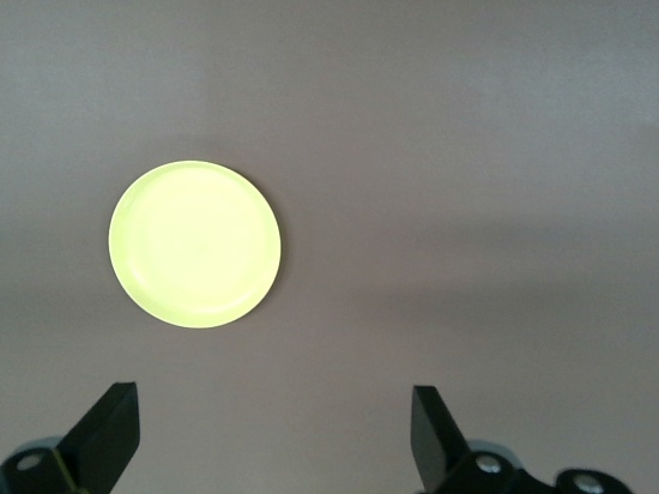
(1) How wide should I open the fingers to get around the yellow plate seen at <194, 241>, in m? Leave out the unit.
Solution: 0.185
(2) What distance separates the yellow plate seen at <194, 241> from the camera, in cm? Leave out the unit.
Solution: 51.4
